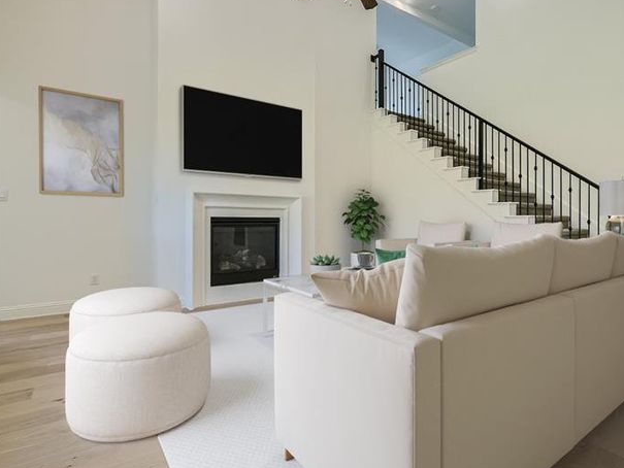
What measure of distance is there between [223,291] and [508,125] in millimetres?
4808

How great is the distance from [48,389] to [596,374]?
2983mm

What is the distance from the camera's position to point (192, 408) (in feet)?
6.91

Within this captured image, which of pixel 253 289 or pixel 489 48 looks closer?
pixel 253 289

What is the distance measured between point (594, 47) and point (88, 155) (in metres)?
6.24

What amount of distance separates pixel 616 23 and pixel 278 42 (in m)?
4.27

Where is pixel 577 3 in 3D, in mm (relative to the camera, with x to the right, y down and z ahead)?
(3607, -3132, 4855)

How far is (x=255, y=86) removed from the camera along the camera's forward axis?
191 inches

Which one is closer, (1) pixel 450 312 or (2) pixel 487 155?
(1) pixel 450 312

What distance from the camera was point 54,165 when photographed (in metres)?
4.31

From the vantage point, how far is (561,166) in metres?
4.38

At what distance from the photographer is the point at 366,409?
1.17 meters

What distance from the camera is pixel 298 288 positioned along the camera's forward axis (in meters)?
2.97

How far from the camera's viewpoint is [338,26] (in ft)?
19.3

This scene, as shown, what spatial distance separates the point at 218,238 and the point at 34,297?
179cm

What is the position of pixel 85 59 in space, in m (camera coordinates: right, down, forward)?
(-2.35, -1.85, 4.42)

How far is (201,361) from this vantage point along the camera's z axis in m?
2.15

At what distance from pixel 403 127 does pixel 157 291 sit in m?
4.20

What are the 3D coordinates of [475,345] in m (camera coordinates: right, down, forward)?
(0.50, 0.34, 1.15)

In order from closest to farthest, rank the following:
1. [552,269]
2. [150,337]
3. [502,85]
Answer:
1. [552,269]
2. [150,337]
3. [502,85]

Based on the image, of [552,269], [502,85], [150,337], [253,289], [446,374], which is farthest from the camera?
[502,85]

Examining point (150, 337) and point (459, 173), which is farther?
point (459, 173)

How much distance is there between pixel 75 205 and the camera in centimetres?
441
